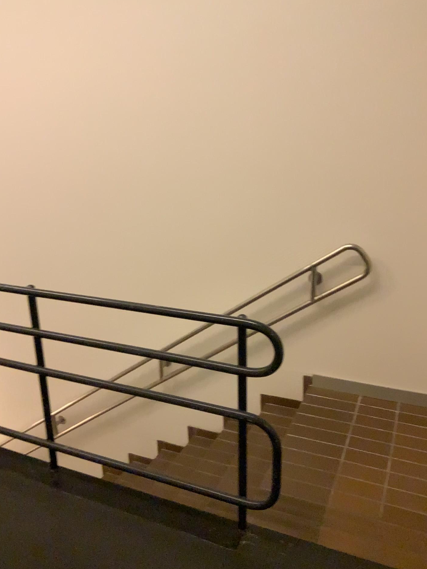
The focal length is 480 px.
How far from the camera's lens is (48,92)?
311 cm

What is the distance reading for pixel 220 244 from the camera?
293 centimetres

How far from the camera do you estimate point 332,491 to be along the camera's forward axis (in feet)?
6.82

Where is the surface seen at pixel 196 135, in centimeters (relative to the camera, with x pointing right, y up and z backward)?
(-10, 86, -278)

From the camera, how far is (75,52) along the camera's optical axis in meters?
2.93

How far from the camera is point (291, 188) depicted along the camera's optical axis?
2.64 m

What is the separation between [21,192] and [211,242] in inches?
59.8

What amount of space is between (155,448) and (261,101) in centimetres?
257

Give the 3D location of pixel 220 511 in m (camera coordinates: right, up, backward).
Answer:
(0.03, -0.99, -2.12)

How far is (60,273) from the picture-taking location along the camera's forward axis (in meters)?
3.54

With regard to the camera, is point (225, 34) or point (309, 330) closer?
point (225, 34)

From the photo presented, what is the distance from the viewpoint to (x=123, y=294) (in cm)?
335

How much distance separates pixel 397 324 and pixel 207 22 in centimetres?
191

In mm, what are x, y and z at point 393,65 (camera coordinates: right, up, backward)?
(841, 1024, -2247)

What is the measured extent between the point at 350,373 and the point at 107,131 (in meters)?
2.09

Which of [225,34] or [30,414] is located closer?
[225,34]

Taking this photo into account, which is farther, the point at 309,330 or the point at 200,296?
the point at 200,296

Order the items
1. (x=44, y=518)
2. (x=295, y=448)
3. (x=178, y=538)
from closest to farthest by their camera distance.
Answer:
(x=178, y=538), (x=44, y=518), (x=295, y=448)

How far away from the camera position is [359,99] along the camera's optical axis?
2355 mm

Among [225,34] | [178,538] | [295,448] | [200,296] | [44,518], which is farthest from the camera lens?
[200,296]

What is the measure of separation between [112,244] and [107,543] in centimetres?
192

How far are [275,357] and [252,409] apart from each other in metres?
1.09

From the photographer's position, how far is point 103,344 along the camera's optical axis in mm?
1774
